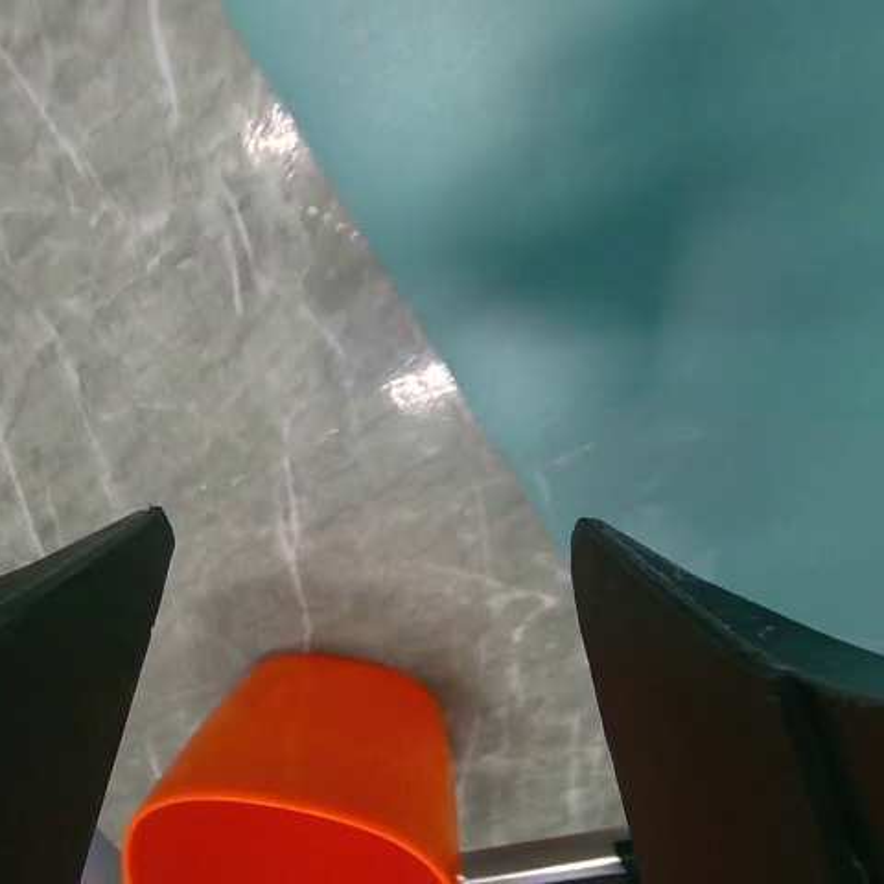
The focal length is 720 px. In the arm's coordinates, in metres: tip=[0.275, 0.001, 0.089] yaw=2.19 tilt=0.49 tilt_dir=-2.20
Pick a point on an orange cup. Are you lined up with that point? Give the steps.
Orange cup: at (314, 778)
Where the gripper would land: (423, 398)
Error right in the image ~ -0.022 m
Error up in the image ~ -0.100 m
Image right, in the arm's axes = (cos(yaw), sin(yaw)) = (cos(2.19), sin(2.19)) = (-0.580, 0.814)
Image up, in the arm's axes = (-sin(yaw), cos(yaw)) = (-0.814, -0.580)
Move = error right * image right + error up * image up = -0.022 * (-0.580, 0.814) + (-0.100) * (-0.814, -0.580) = (0.094, 0.040) m
Target = tip + move = (0.275, 0.001) + (0.094, 0.040) = (0.369, 0.041) m
Length of the move = sqrt(0.094**2 + 0.040**2) = 0.102 m
Lined up (within 0.02 m)? 0.102 >= 0.02, so no
